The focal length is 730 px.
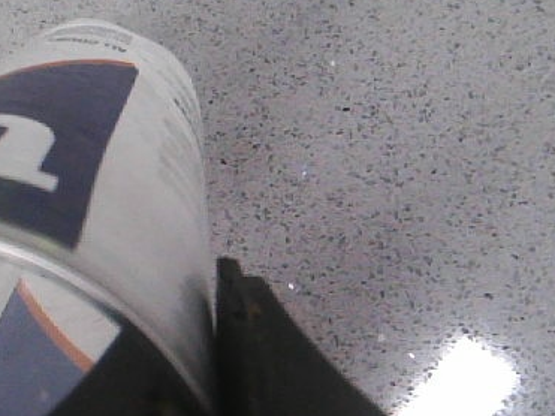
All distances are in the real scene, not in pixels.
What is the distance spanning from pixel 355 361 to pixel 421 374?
2.7 cm

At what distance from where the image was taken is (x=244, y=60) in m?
0.345

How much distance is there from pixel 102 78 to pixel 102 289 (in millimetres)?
82

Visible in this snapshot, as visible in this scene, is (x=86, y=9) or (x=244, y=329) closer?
(x=244, y=329)

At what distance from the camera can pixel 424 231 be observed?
328 mm

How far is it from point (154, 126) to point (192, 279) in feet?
0.158

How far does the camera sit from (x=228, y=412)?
0.098 m

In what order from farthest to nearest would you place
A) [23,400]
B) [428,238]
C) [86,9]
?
[86,9]
[428,238]
[23,400]

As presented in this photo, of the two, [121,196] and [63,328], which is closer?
[121,196]

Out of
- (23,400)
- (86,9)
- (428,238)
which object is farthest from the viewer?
(86,9)

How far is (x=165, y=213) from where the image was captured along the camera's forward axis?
0.125 m

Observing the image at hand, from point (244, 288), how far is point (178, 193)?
3.0 centimetres

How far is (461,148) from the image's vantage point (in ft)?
1.092

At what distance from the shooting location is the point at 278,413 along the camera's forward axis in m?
0.079

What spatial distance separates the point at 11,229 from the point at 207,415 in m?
0.034

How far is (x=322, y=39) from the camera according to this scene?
0.344 metres

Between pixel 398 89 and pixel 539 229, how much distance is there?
0.277 feet

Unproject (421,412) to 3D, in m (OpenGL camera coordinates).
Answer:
(0.058, -0.083, -0.317)

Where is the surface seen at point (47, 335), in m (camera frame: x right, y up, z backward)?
(-0.056, -0.031, -0.177)

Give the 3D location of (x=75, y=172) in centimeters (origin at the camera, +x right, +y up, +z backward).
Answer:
(-3.1, 0.5, -11.0)

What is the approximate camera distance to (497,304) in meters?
0.322

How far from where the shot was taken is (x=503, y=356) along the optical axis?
319mm

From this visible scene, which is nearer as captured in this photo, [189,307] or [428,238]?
[189,307]
